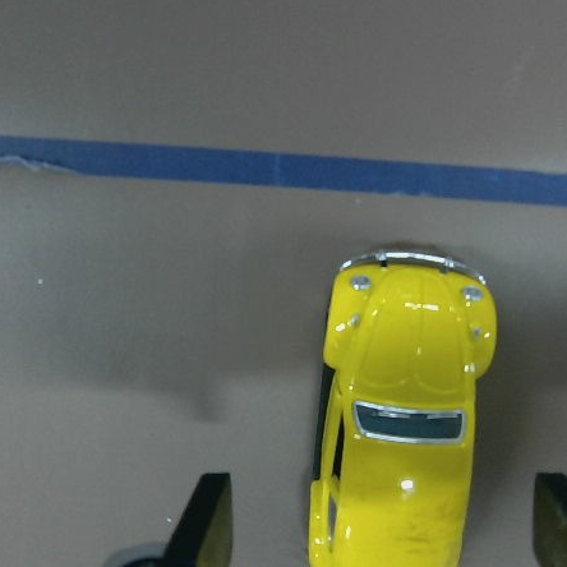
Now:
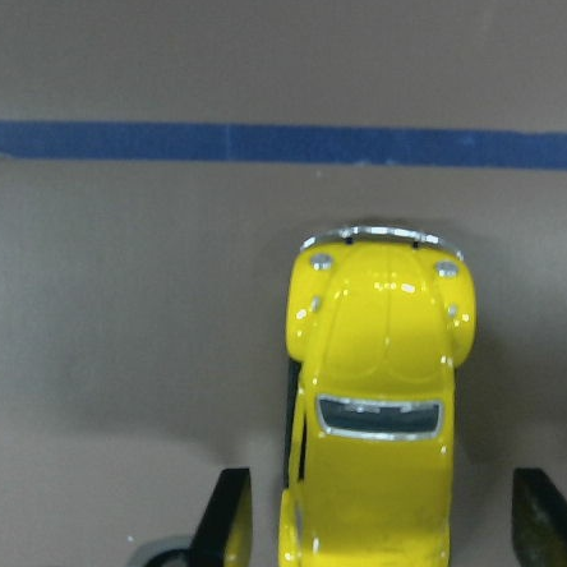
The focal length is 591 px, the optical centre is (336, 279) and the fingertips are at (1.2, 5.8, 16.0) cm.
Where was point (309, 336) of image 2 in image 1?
[347, 348]
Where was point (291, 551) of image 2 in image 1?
[322, 536]
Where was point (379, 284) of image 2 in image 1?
[412, 304]
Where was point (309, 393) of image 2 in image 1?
[346, 399]
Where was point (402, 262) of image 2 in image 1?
[433, 286]
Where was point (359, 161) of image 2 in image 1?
[395, 191]
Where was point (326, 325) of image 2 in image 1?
[363, 339]
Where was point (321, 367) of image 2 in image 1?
[357, 376]
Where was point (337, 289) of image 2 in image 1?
[375, 308]
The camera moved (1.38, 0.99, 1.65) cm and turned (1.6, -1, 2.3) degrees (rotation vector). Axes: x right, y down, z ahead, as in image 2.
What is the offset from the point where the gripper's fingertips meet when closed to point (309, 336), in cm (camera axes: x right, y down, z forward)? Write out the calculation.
Match in image 1: (347, 348)
Lens distortion: small
Without the rotation = (347, 348) rotated by (-1.6, 1, -2.3) degrees = (360, 364)
Shift in x = 360 − 309 = 51 px
Pixels from centre = 360 − 336 = 24 px
Depth = (focal length × move right − pixels from centre × move ahead) ÷ shift = (591 × 1.38 − 24 × 1.65) ÷ 51 = (815.58 − 39.6) ÷ 51 = 775.98 ÷ 51 = 15.2 cm
Right of the camera = (x − centre x) × depth ÷ focal length = (309 − 336) × 15.2 ÷ 591 = -0.7 cm
Down from the camera = (y − centre y) × depth ÷ focal length = (336 − 279) × 15.2 ÷ 591 = 1.5 cm
Offset = (right, down, depth) − fingertips = (-0.7, 1.5, 15.2) − (1.2, 5.8, 16.0) = (-1.9, -4.3, -0.8) cm
Between the fingers? no
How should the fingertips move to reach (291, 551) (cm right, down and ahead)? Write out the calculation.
Match in image 1: (322, 536)
Lens distortion: small
Without the rotation = (322, 536) rotated by (-1.6, 1, -2.3) degrees = (343, 556)
Shift in x = 343 − 291 = 52 px
Pixels from centre = 343 − 336 = 7 px
Depth = (focal length × move right − pixels from centre × move ahead) ÷ shift = (591 × 1.38 − 7 × 1.65) ÷ 52 = (815.58 − 11.55) ÷ 52 = 804.03 ÷ 52 = 15.5 cm
Right of the camera = (x − centre x) × depth ÷ focal length = (291 − 336) × 15.5 ÷ 591 = -1.2 cm
Down from the camera = (y − centre y) × depth ÷ focal length = (551 − 279) × 15.5 ÷ 591 = 7.1 cm
Offset = (right, down, depth) − fingertips = (-1.2, 7.1, 15.5) − (1.2, 5.8, 16.0) = (-2.4, 1.3, -0.5) cm
Between the fingers? maybe
